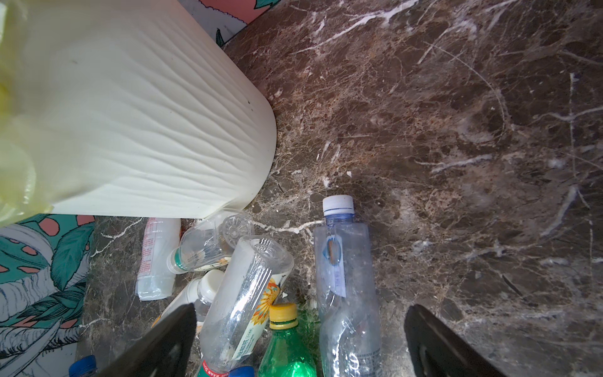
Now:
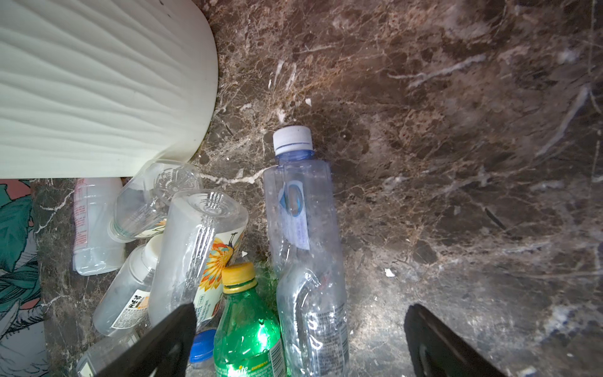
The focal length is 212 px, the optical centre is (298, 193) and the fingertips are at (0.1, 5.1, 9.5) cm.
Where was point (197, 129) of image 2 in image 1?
[255, 186]
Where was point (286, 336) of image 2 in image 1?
[328, 374]
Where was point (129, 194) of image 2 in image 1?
[198, 234]
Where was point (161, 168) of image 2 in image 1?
[226, 215]
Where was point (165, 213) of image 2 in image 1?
[230, 253]
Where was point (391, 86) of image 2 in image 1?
[417, 169]
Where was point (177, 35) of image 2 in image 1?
[255, 121]
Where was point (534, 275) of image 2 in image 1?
[553, 341]
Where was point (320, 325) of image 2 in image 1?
[360, 366]
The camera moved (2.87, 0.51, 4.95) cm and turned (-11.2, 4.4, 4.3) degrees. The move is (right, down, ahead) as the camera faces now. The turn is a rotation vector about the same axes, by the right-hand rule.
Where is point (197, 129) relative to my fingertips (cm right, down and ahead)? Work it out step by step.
Same point in image 1: (255, 186)
Lens distortion: small
Corrected for the turn = (255, 186) rotated by (11.2, -4.4, -4.3) degrees = (234, 147)
Disparity in x = 234 - 197 = 37 px
Pixels from centre = 234 - 298 = -64 px
Depth = (focal length * move right - pixels from centre * move ahead) / disparity = (212 * 2.87 - (-64) * 4.95) / 37 = (608.44 - (-316.8)) / 37 = 925.24 / 37 = 25.0 cm
Right of the camera: about -12.0 cm
Down from the camera: about -7.0 cm
Offset = (right, down, depth) - fingertips = (-12.0, -7.0, 25.0) - (0.1, 5.1, 9.5) = (-12.1, -12.1, 15.5) cm
Between the fingers? no
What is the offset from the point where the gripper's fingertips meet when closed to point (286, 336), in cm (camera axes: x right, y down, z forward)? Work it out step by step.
Same point in image 1: (328, 374)
Lens distortion: small
Corrected for the turn = (328, 374) rotated by (11.2, -4.4, -4.3) degrees = (319, 309)
Disparity in x = 319 - 286 = 33 px
Pixels from centre = 319 - 298 = 21 px
Depth = (focal length * move right - pixels from centre * move ahead) / disparity = (212 * 2.87 - 21 * 4.95) / 33 = (608.44 - 103.95) / 33 = 504.49 / 33 = 15.3 cm
Right of the camera: about -0.8 cm
Down from the camera: about 9.6 cm
Offset = (right, down, depth) - fingertips = (-0.8, 9.6, 15.3) - (0.1, 5.1, 9.5) = (-0.9, 4.5, 5.8) cm
Between the fingers? no
